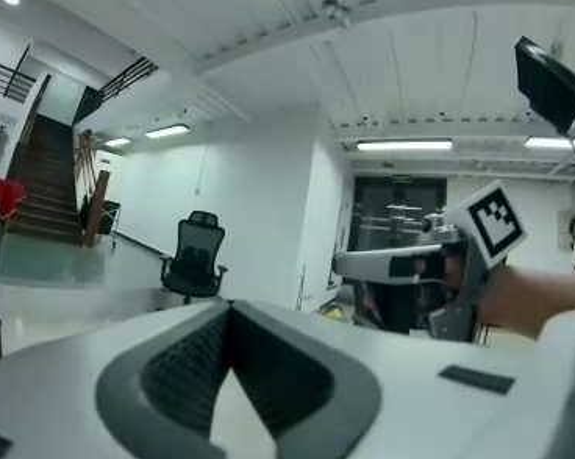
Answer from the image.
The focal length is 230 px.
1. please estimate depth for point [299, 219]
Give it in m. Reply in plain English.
About 2.78 m from the camera.
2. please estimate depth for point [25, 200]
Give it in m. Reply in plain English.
About 2.28 m from the camera.
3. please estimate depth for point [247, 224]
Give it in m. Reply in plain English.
About 3.07 m from the camera.
